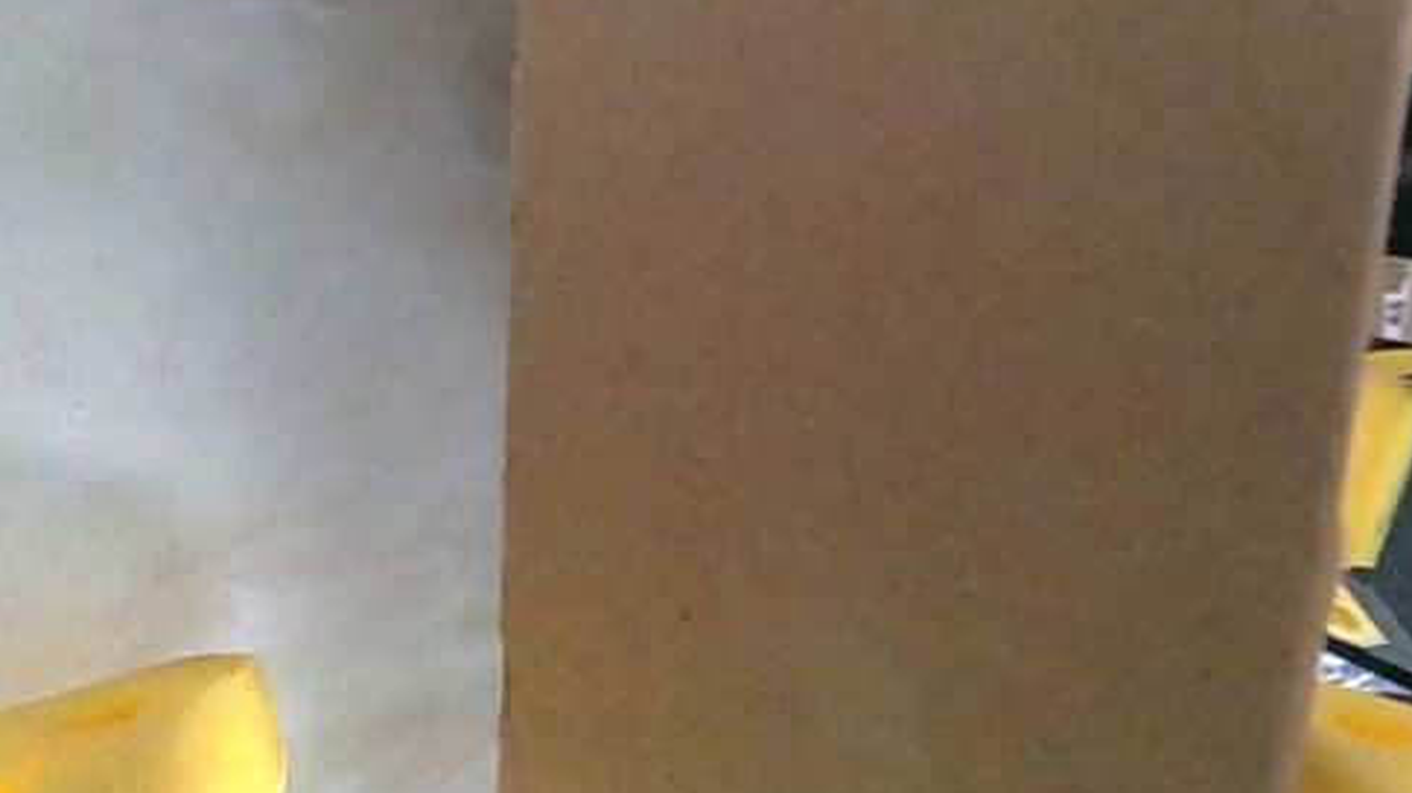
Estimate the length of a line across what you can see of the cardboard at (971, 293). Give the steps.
True size: about 4.6 cm
Endpoints: (516, 279), (1368, 306)
Apparent size = sqrt((1368 - 516)^2 + (306 - 279)^2) = 852 px
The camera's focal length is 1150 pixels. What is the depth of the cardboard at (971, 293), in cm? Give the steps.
Depth = focal length * true size / apparent size = 1150 * 4.6 / 852 = 6.2 cm
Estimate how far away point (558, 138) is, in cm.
6.6
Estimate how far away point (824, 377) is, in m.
0.064
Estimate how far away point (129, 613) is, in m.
0.097
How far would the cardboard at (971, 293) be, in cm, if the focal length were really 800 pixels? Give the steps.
Depth = focal length * true size / apparent size = 800 * 4.6 / 852 = 4.3 cm
